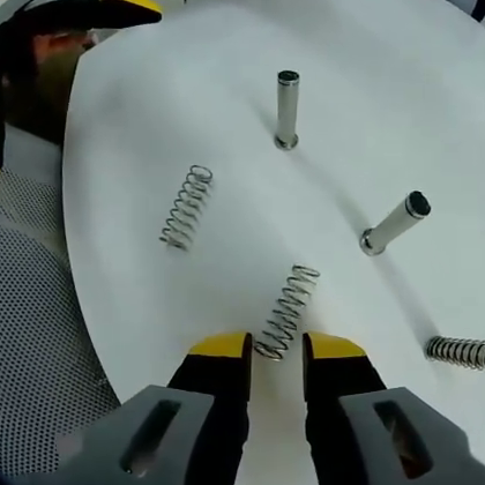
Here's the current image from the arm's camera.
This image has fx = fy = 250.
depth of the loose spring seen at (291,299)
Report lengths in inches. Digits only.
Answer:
5
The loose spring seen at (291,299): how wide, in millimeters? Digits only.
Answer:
16
